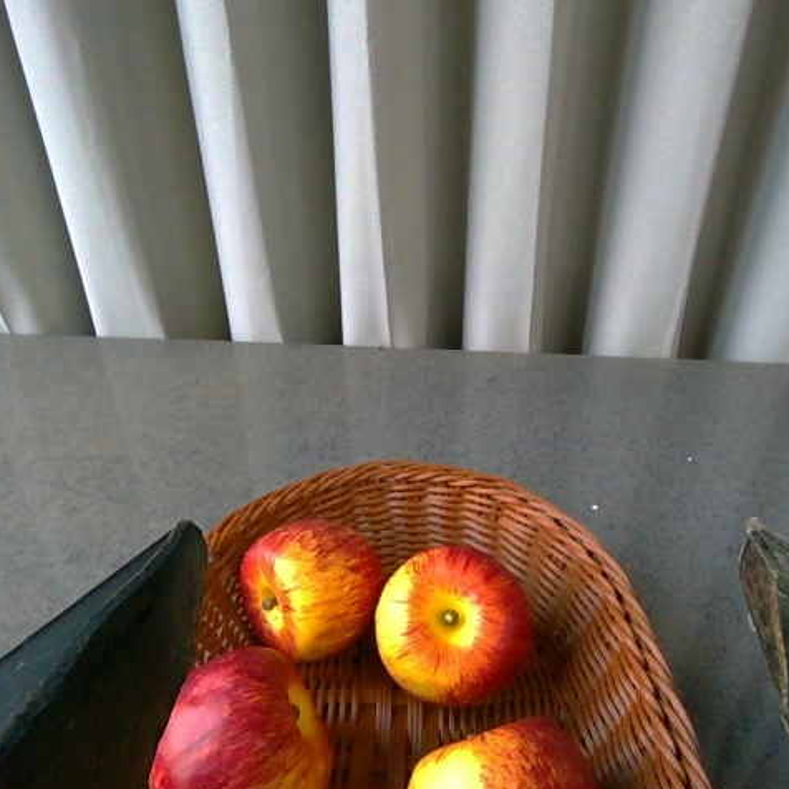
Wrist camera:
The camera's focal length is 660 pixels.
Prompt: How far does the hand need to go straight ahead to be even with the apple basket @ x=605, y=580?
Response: Roughly 15.6 cm.

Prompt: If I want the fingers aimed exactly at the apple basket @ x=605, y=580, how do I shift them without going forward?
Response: 8.8 cm to the right, 16.3 cm down.

